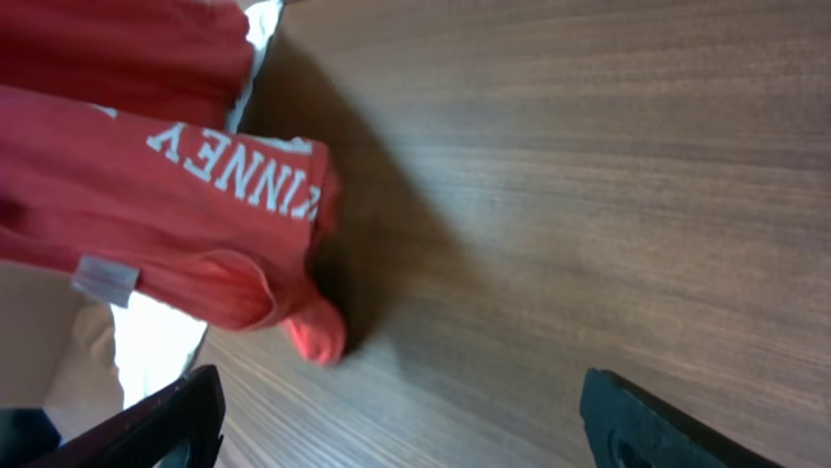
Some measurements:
the red T-shirt near (186, 200) side relative to gripper (left/right): left
the red T-shirt near (186, 200) approach depth from the gripper tips: 21.6 cm
